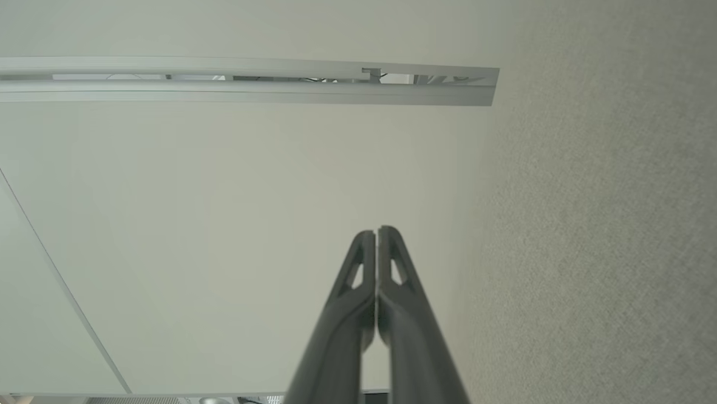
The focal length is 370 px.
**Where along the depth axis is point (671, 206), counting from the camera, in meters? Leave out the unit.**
0.152

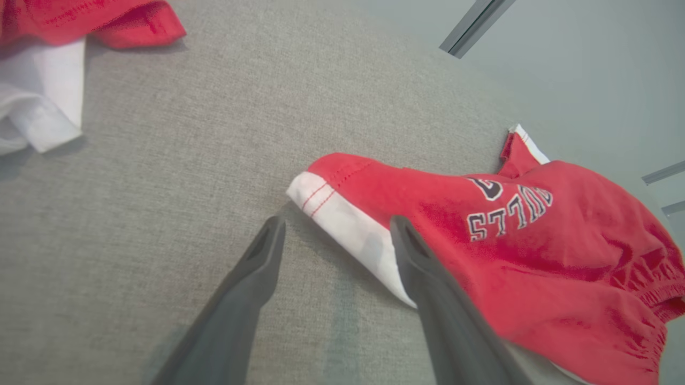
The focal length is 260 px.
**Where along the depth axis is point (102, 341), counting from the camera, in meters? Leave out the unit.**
0.088

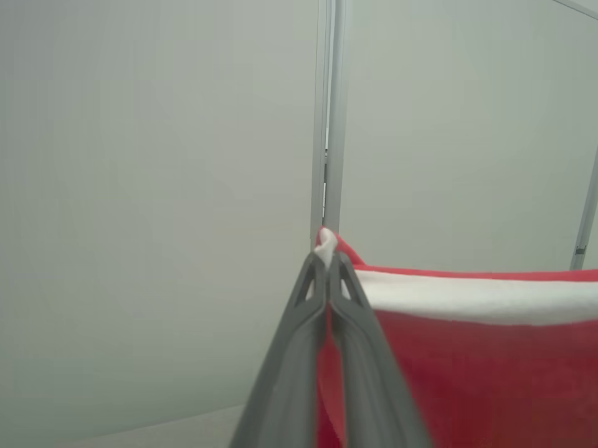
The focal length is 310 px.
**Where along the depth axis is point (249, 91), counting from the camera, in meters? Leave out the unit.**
0.617

